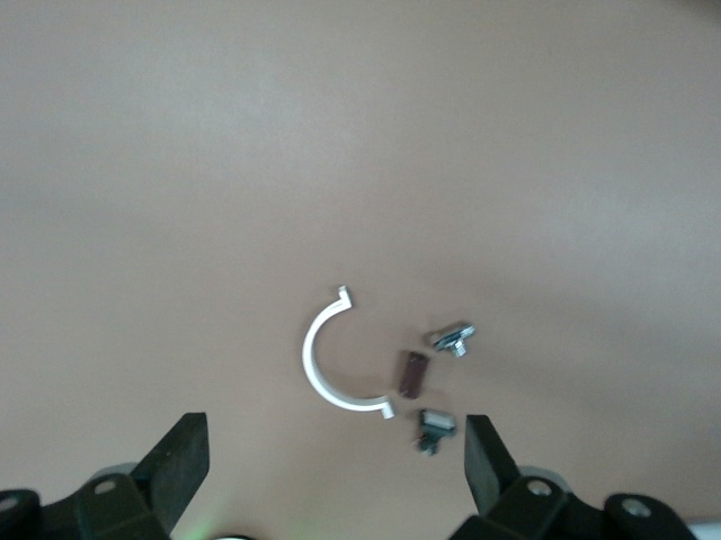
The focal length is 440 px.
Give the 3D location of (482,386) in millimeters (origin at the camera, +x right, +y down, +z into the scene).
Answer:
(172, 162, 633)

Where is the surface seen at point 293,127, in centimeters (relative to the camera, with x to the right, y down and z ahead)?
(-9.3, -19.4, 57.3)

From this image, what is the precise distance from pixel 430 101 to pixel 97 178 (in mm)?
462

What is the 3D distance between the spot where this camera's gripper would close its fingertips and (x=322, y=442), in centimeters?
53.2

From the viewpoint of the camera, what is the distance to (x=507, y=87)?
555 millimetres

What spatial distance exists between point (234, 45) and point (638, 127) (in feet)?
1.741

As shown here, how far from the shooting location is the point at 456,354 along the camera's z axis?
611mm

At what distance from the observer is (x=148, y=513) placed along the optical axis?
0.097 meters

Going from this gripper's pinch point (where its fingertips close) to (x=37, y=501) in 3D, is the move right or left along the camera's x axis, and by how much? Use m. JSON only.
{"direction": "left", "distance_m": 0.072}

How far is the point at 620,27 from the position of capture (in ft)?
1.764

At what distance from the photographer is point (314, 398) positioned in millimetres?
645

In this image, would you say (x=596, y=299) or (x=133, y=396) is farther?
(x=133, y=396)

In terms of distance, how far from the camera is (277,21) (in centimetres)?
54.9

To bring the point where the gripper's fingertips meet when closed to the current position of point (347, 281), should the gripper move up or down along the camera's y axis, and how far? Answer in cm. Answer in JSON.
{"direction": "up", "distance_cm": 5.2}

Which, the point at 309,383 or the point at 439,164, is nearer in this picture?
the point at 439,164

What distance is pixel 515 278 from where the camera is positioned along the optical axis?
1.975 feet

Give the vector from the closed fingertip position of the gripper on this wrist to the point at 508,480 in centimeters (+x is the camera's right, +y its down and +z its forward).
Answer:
(4.8, -0.8, -5.1)

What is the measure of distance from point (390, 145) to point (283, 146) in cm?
14.2

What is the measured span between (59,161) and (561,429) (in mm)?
808

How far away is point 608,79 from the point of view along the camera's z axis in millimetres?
550

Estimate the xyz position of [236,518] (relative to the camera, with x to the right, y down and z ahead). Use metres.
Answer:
(-0.203, 0.387, 0.687)

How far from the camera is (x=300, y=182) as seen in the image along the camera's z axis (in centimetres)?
58.7

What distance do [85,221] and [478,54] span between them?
575 mm

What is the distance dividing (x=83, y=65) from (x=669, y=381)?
3.006 feet
